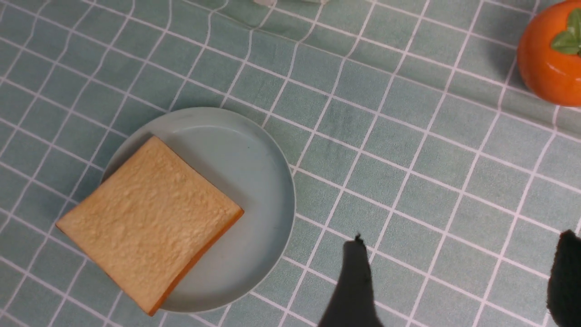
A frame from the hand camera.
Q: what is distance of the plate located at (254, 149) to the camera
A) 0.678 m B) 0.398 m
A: B) 0.398 m
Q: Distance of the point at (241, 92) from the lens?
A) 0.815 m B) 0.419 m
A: B) 0.419 m
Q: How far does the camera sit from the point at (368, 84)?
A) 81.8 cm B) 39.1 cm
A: B) 39.1 cm
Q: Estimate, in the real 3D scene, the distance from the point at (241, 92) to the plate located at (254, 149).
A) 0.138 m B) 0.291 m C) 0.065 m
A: C) 0.065 m
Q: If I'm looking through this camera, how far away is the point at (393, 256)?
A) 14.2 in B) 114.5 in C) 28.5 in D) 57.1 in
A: A) 14.2 in
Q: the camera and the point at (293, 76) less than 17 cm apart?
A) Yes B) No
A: B) No
